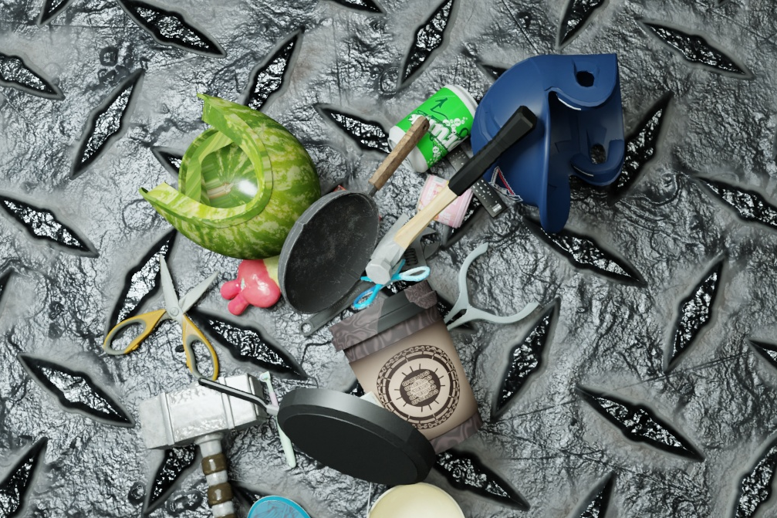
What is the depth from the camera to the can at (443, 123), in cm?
113.9
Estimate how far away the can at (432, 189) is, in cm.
113.1
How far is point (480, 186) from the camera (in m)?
1.161
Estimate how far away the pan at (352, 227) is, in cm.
105.7
